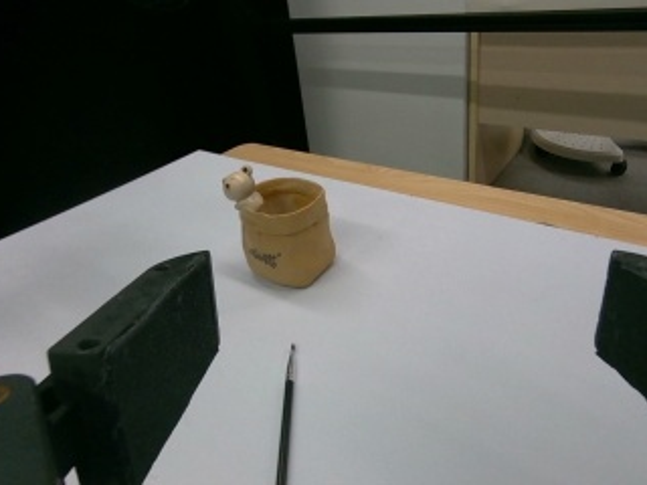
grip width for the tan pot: 7.6 centimetres
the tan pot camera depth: 36.8 centimetres
